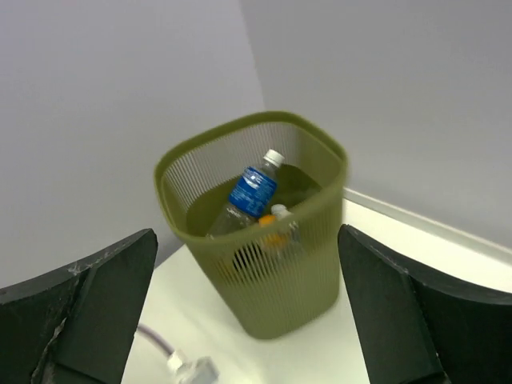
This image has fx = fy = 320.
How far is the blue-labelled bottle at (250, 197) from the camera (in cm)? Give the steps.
Actual size ≈ 6.1 cm
Opposite edges: (233, 188), (265, 206)
Size in pixels = sqrt((265 - 233)^2 + (206 - 188)^2) = 37 px
Distance from the camera = focal length * actual size / size in pixels = 320 * 6.1 / 37 = 52.8 cm
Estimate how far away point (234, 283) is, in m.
0.41
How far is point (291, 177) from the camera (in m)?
0.58
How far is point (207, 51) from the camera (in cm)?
67.3
